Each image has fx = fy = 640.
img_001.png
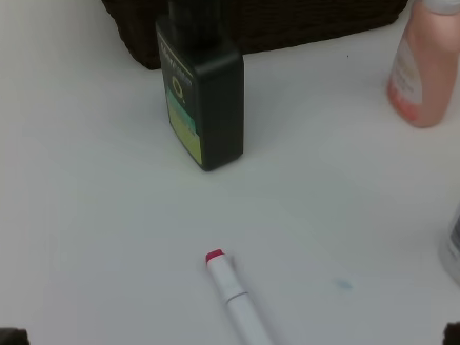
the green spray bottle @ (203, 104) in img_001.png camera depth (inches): 16.3
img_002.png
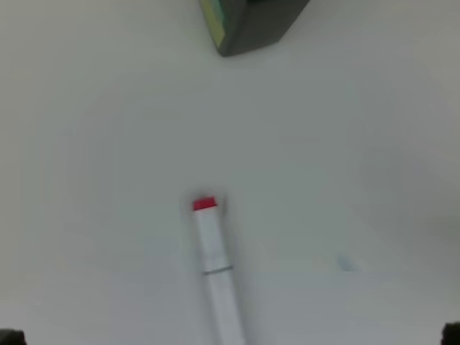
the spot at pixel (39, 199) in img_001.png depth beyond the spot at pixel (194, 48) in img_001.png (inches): 2.5
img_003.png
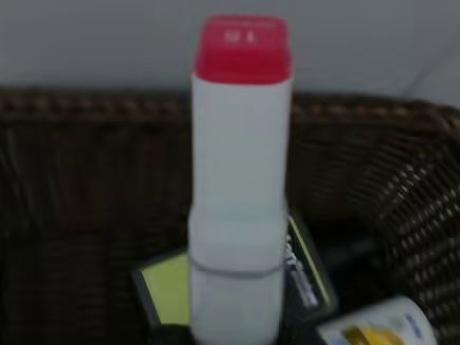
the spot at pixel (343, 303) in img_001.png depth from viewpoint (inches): 16.3
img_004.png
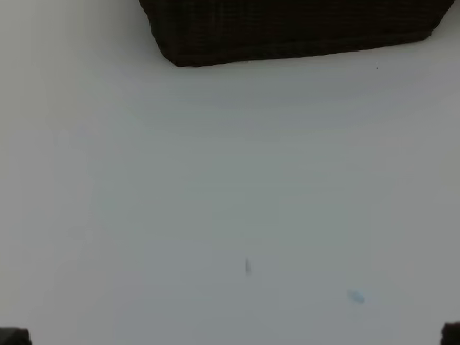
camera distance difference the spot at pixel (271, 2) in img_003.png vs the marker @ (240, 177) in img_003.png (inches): 8.4
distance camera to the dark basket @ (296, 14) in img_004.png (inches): 20.1
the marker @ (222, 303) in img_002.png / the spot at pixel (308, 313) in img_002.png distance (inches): 1.9
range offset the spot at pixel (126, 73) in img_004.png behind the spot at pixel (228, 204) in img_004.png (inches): 3.1
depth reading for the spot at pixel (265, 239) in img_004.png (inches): 17.6
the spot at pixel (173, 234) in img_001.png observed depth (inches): 17.6
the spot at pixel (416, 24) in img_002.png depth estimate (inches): 14.3
